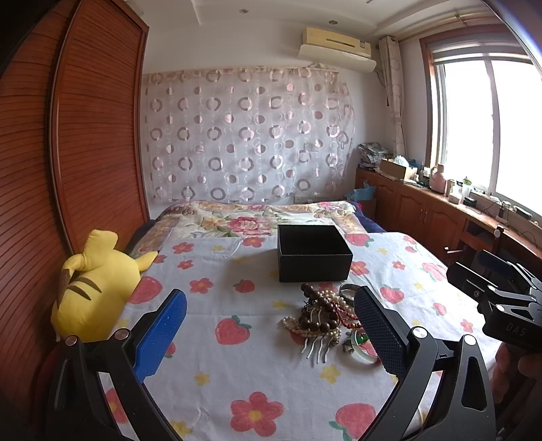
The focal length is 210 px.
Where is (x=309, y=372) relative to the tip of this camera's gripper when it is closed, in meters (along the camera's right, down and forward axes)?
(0.046, 0.133, 0.072)

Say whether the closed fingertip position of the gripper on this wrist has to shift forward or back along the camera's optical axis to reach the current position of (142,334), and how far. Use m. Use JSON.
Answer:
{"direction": "back", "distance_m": 0.065}

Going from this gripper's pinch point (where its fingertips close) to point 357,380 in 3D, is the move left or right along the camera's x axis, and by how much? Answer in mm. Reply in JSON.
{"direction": "right", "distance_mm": 103}

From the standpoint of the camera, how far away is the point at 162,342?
3.00 inches

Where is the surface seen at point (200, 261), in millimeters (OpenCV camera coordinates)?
(-148, 63, 420)

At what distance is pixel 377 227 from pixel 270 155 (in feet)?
4.426

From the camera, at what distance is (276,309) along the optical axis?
0.304 metres

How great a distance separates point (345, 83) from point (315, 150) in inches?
36.39

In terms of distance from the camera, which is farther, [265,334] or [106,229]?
[106,229]

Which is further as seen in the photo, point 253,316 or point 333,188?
point 333,188

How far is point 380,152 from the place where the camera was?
2000 millimetres

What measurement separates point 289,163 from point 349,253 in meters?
1.962

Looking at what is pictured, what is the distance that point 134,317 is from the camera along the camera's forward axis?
26.0 cm

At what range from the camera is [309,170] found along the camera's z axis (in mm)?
2203

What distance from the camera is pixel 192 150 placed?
1.946 metres

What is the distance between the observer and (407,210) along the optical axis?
4.940ft

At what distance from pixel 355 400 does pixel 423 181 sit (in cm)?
203.2

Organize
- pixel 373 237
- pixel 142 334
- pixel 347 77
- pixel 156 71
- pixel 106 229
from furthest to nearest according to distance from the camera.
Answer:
pixel 347 77
pixel 156 71
pixel 106 229
pixel 373 237
pixel 142 334

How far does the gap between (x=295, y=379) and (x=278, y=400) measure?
0.033 m

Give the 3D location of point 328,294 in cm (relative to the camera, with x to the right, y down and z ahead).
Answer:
(9.5, 10.4, 32.2)

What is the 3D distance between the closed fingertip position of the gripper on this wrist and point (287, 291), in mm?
223

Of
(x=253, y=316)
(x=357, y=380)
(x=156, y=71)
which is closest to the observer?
(x=357, y=380)

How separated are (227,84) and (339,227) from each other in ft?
5.808

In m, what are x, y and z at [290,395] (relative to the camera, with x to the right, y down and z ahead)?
(0.021, 0.180, 0.175)

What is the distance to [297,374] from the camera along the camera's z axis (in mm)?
202

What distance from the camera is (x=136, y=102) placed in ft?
2.934

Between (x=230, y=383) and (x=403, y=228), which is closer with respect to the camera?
(x=230, y=383)
